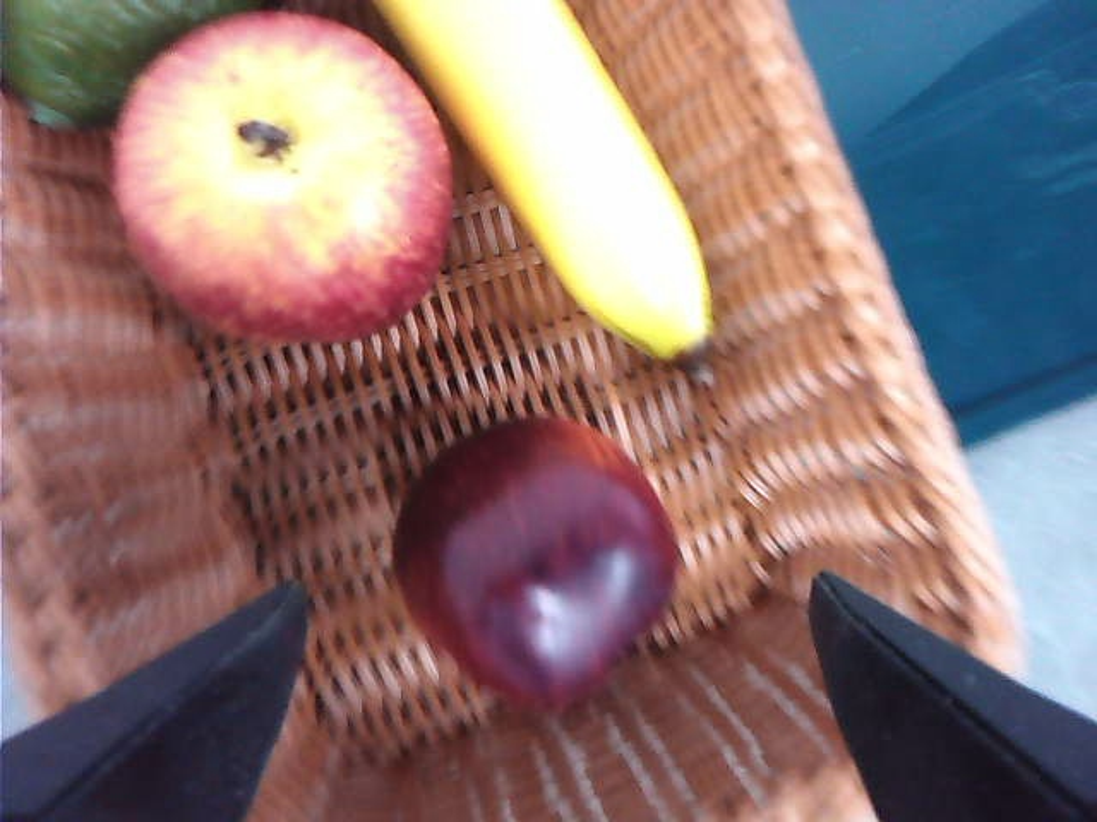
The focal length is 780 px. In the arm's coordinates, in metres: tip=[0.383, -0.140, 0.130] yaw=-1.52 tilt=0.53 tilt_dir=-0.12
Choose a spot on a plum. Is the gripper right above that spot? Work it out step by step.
Plum: at (537, 557)
Spot straight below the gripper: (552, 587)
Error right in the picture ~ -0.003 m
Error up in the picture ~ 0.005 m
Picture right, in the arm's axes = (cos(yaw), sin(yaw)) = (cos(-1.52), sin(-1.52)) = (0.051, -0.999)
Picture up, in the arm's axes = (-sin(yaw), cos(yaw)) = (0.999, 0.051)
Move = error right * picture right + error up * picture up = -0.003 * (0.051, -0.999) + 0.005 * (0.999, 0.051) = (0.005, 0.003) m
Goal = tip + move = (0.383, -0.140) + (0.005, 0.003) = (0.388, -0.137) m
Length of the move = sqrt(0.005**2 + 0.003**2) = 0.006 m
Lined up (within 0.02 m)? 0.006 < 0.02, so yes
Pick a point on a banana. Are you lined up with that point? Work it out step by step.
Banana: at (566, 170)
Spot straight below the gripper: (552, 587)
Error right in the picture ~ 0.006 m
Error up in the picture ~ 0.096 m
Picture right, in the arm's axes = (cos(yaw), sin(yaw)) = (cos(-1.52), sin(-1.52)) = (0.051, -0.999)
Picture up, in the arm's axes = (-sin(yaw), cos(yaw)) = (0.999, 0.051)
Move = error right * picture right + error up * picture up = 0.006 * (0.051, -0.999) + 0.096 * (0.999, 0.051) = (0.096, -0.001) m
Goal = tip + move = (0.383, -0.140) + (0.096, -0.001) = (0.479, -0.141) m
Length of the move = sqrt(0.096**2 + (-0.001)**2) = 0.096 m
Lined up (within 0.02 m)? 0.096 >= 0.02, so no
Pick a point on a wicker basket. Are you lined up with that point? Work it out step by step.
Wicker basket: at (821, 428)
Spot straight below the gripper: (552, 587)
Error right in the picture ~ 0.069 m
Error up in the picture ~ 0.036 m
Picture right, in the arm's axes = (cos(yaw), sin(yaw)) = (cos(-1.52), sin(-1.52)) = (0.051, -0.999)
Picture up, in the arm's axes = (-sin(yaw), cos(yaw)) = (0.999, 0.051)
Move = error right * picture right + error up * picture up = 0.069 * (0.051, -0.999) + 0.036 * (0.999, 0.051) = (0.039, -0.067) m
Goal = tip + move = (0.383, -0.140) + (0.039, -0.067) = (0.422, -0.207) m
Length of the move = sqrt(0.039**2 + (-0.067)**2) = 0.078 m
Lined up (within 0.02 m)? 0.078 >= 0.02, so no
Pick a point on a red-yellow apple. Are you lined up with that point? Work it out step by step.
Red-yellow apple: at (281, 170)
Spot straight below the gripper: (552, 587)
Error right in the picture ~ -0.052 m
Error up in the picture ~ 0.080 m
Picture right, in the arm's axes = (cos(yaw), sin(yaw)) = (cos(-1.52), sin(-1.52)) = (0.051, -0.999)
Picture up, in the arm's axes = (-sin(yaw), cos(yaw)) = (0.999, 0.051)
Move = error right * picture right + error up * picture up = -0.052 * (0.051, -0.999) + 0.080 * (0.999, 0.051) = (0.077, 0.056) m
Goal = tip + move = (0.383, -0.140) + (0.077, 0.056) = (0.460, -0.084) m
Length of the move = sqrt(0.077**2 + 0.056**2) = 0.095 m
Lined up (within 0.02 m)? 0.095 >= 0.02, so no
